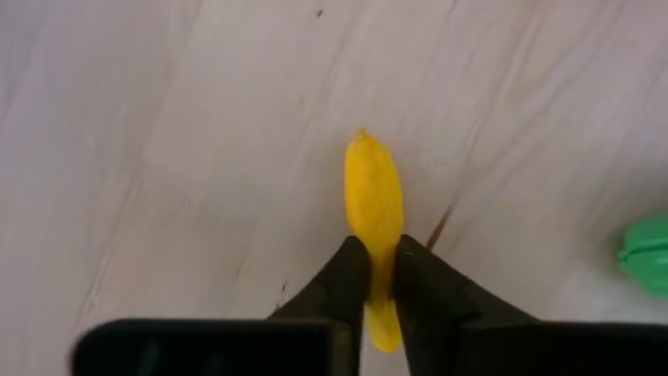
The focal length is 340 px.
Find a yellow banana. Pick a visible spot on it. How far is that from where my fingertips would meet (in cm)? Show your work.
Where the fingertips would meet: pixel (368, 250), depth ≈ 11.0 cm
Yellow banana: pixel (374, 200), depth ≈ 9.1 cm
Forward = object depth - fingertip depth = 9.1 - 11.0 = -1.9 cm
Right of the fingertips ≈ 0.0 cm
Down from the fingertips ≈ -1.7 cm
Distance = √(forward² + right² + down²) = √((-1.9)² + 0.0² + (-1.7)²) = 2.5 cm
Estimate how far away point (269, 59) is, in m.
0.093
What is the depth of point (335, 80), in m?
0.093
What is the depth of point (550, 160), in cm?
9.3
